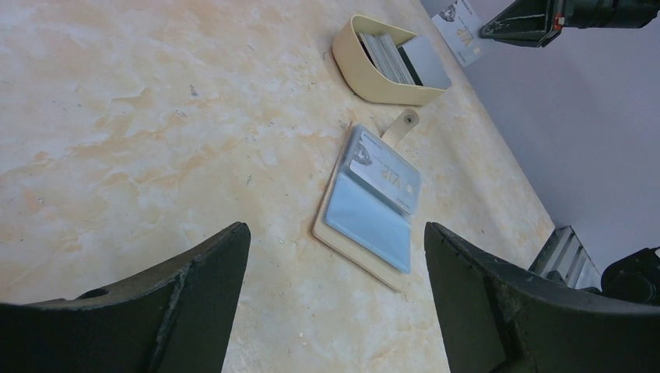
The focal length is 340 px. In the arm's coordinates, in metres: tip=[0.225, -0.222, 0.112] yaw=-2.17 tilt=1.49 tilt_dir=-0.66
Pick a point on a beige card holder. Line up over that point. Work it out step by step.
Beige card holder: at (333, 238)
Where the gripper would land: (243, 289)
Error right in the picture ≈ 0.068 m
Error up in the picture ≈ 0.054 m
Picture right, in the arm's axes = (cos(yaw), sin(yaw)) = (cos(-2.17), sin(-2.17)) = (-0.564, -0.826)
Picture up, in the arm's axes = (-sin(yaw), cos(yaw)) = (0.826, -0.564)
Move = error right × picture right + error up × picture up = 0.068 × (-0.564, -0.826) + 0.054 × (0.826, -0.564) = (0.006, -0.087) m
Goal = tip + move = (0.225, -0.222) + (0.006, -0.087) = (0.231, -0.309) m
Distance to move = √(0.006² + (-0.087)²) = 0.087 m
Lined up before moving (within 0.02 m)? 0.087 ≥ 0.02, so no
